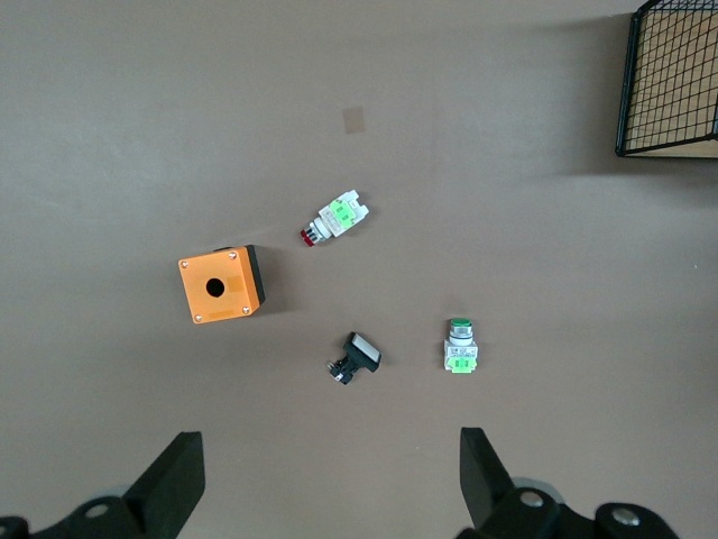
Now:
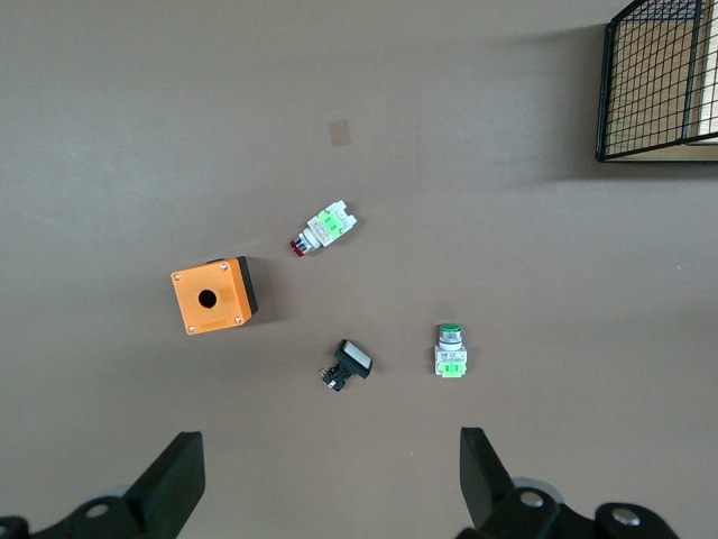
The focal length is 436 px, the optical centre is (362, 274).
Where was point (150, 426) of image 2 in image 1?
[154, 415]
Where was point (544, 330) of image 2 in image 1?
[556, 327]
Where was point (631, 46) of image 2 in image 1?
[658, 37]
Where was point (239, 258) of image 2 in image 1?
[248, 247]
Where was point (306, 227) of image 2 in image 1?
[317, 216]
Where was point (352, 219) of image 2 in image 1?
[365, 209]
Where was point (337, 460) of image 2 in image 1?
[342, 454]
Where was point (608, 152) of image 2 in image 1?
[629, 146]
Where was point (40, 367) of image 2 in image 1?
[43, 353]
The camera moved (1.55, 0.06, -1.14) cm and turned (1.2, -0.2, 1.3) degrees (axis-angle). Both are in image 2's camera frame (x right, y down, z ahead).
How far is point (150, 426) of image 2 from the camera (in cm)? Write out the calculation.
Same point in image 1: (154, 415)
Lens distortion: small
Corrected for the turn = (154, 415) rotated by (-1.2, 0.2, -1.3) degrees = (158, 430)
Disparity in x = 158 - 150 = 8 px, too small to triangulate
Estimated depth ≈ 60.3 cm
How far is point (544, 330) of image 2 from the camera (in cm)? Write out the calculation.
Same point in image 1: (556, 327)
Lens distortion: small
Corrected for the turn = (556, 327) rotated by (-1.2, 0.2, -1.3) degrees = (560, 332)
Disparity in x = 560 - 544 = 16 px
Pixels from centre = 560 - 362 = 198 px
Depth = (focal length × move right - pixels from centre × move ahead) / disparity = (436 × 1.55 - 198 × (-1.14)) / 16 = (675.8 - (-225.72)) / 16 = 901.52 / 16 = 56.3 cm
